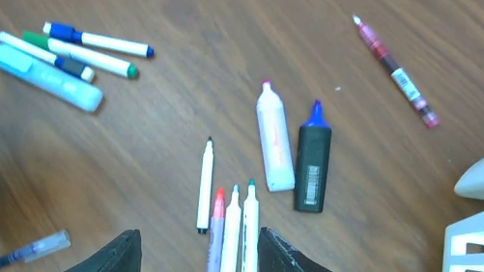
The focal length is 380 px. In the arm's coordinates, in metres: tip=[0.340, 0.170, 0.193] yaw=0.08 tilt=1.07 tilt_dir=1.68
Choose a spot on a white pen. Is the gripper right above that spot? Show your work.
White pen: pixel (234, 212)
Where the gripper would land: (215, 252)
Offset right in the picture ≈ 0.017 m
Offset up in the picture ≈ 0.035 m
Picture right, in the arm's axes = (cos(yaw), sin(yaw)) = (cos(0.08), sin(0.08)) = (0.997, 0.080)
Picture up, in the arm's axes = (-sin(yaw), cos(yaw)) = (-0.080, 0.997)
Move = offset right · picture right + offset up · picture up = 0.017 · (0.997, 0.080) + 0.035 · (-0.080, 0.997) = (0.014, 0.036) m
New position = tip + move = (0.340, 0.170) + (0.014, 0.036) = (0.354, 0.206) m
Distance to move = √(0.014² + 0.036²) = 0.039 m
Lined up (within 0.02 m)? 0.039 ≥ 0.02, so no
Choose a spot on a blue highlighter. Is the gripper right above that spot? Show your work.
Blue highlighter: pixel (315, 132)
Where the gripper would land: (215, 252)
Offset right in the picture ≈ 0.086 m
Offset up in the picture ≈ 0.100 m
Picture right, in the arm's axes = (cos(yaw), sin(yaw)) = (cos(0.08), sin(0.08)) = (0.997, 0.080)
Picture up, in the arm's axes = (-sin(yaw), cos(yaw)) = (-0.080, 0.997)
Move = offset right · picture right + offset up · picture up = 0.086 · (0.997, 0.080) + 0.100 · (-0.080, 0.997) = (0.078, 0.107) m
New position = tip + move = (0.340, 0.170) + (0.078, 0.107) = (0.418, 0.277) m
Distance to move = √(0.078² + 0.107²) = 0.132 m
Lined up (within 0.02 m)? 0.132 ≥ 0.02, so no
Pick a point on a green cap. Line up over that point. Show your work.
Green cap: pixel (41, 40)
Where the gripper would land: (215, 252)
Offset right in the picture ≈ -0.168 m
Offset up in the picture ≈ 0.206 m
Picture right, in the arm's axes = (cos(yaw), sin(yaw)) = (cos(0.08), sin(0.08)) = (0.997, 0.080)
Picture up, in the arm's axes = (-sin(yaw), cos(yaw)) = (-0.080, 0.997)
Move = offset right · picture right + offset up · picture up = -0.168 · (0.997, 0.080) + 0.206 · (-0.080, 0.997) = (-0.184, 0.192) m
New position = tip + move = (0.340, 0.170) + (-0.184, 0.192) = (0.156, 0.362) m
Distance to move = √((-0.184)² + 0.192²) = 0.266 m
Lined up before moving (within 0.02 m)? 0.266 ≥ 0.02, so no
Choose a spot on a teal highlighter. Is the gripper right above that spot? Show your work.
Teal highlighter: pixel (11, 60)
Where the gripper would land: (215, 252)
Offset right in the picture ≈ -0.192 m
Offset up in the picture ≈ 0.182 m
Picture right, in the arm's axes = (cos(yaw), sin(yaw)) = (cos(0.08), sin(0.08)) = (0.997, 0.080)
Picture up, in the arm's axes = (-sin(yaw), cos(yaw)) = (-0.080, 0.997)
Move = offset right · picture right + offset up · picture up = -0.192 · (0.997, 0.080) + 0.182 · (-0.080, 0.997) = (-0.206, 0.166) m
New position = tip + move = (0.340, 0.170) + (-0.206, 0.166) = (0.134, 0.336) m
Distance to move = √((-0.206)² + 0.166²) = 0.265 m
Lined up (within 0.02 m)? 0.265 ≥ 0.02, so no
